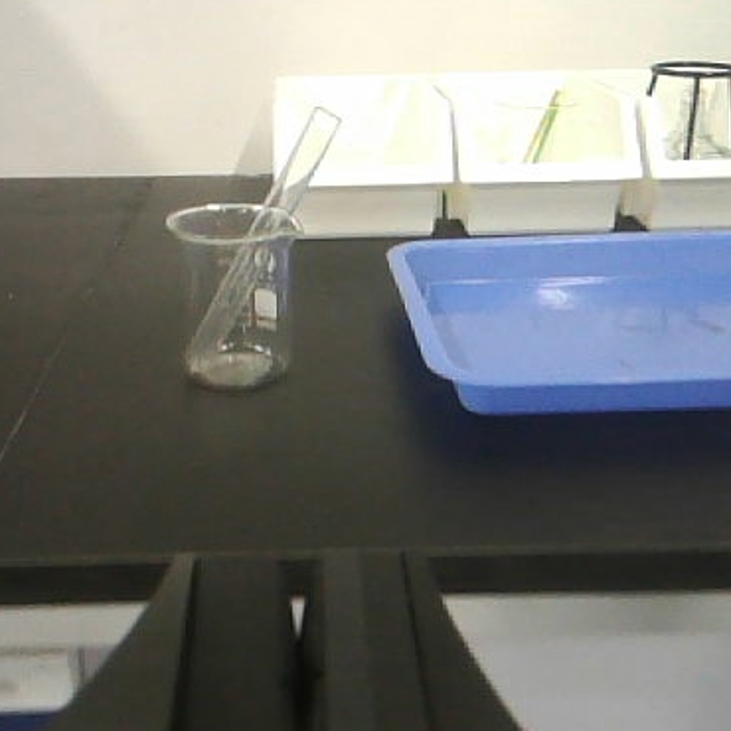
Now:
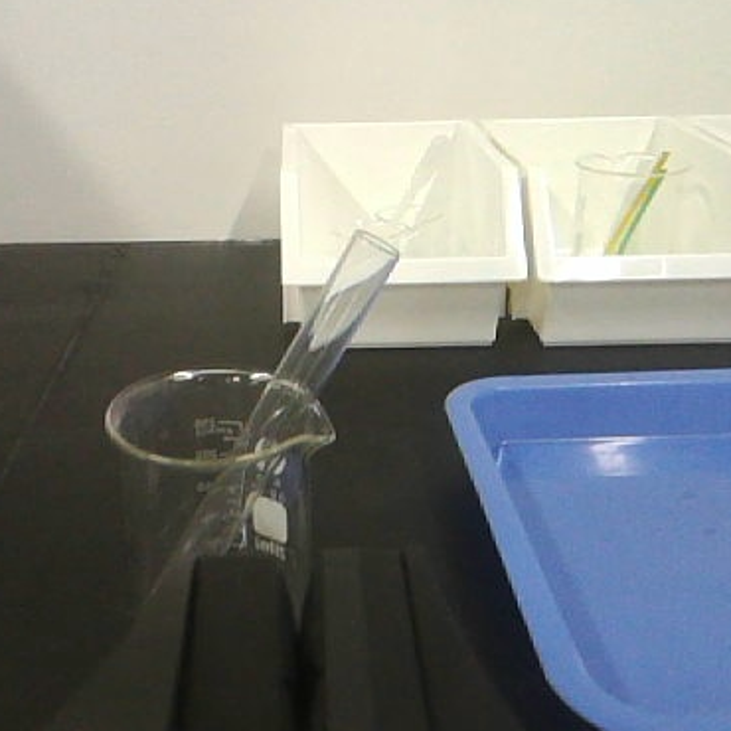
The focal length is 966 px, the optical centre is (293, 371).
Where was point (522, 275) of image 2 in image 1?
[449, 179]
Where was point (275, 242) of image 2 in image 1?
[272, 175]
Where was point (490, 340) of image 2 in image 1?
[430, 232]
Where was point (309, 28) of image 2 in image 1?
[297, 4]
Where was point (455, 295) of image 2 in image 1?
[402, 195]
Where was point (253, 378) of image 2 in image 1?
[254, 209]
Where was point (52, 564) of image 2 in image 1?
[125, 344]
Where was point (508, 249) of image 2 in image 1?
[440, 161]
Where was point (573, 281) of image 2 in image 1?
[487, 183]
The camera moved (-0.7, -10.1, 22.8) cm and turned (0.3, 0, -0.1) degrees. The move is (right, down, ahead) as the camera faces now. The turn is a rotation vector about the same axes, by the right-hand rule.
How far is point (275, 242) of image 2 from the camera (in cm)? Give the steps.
Same point in image 1: (272, 175)
Lens distortion: small
With the camera's turn undone = (272, 175) rotated by (-0.3, 0, 0.1) degrees = (272, 180)
Parallax in y = 180 - 242 = -62 px
Pixels from centre = 180 - 371 = -191 px
Depth = (focal length · move down - pixels from centre · move ahead) / parallax = (966 · (-10.1) - (-191) · 22.8) / (-62) = (-9756.6 - (-4354.8)) / (-62) = -5401.8 / (-62) = 87.1 cm
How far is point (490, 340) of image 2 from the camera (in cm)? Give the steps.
Same point in image 1: (430, 232)
Lens distortion: small
With the camera's turn undone = (430, 232) rotated by (-0.3, 0, 0.1) degrees = (430, 237)
Parallax in y = 237 - 340 = -103 px
Pixels from centre = 237 - 371 = -134 px
Depth = (focal length · move down - pixels from centre · move ahead) / parallax = (966 · (-10.1) - (-134) · 22.8) / (-103) = (-9756.6 - (-3055.2)) / (-103) = -6701.4 / (-103) = 65.1 cm
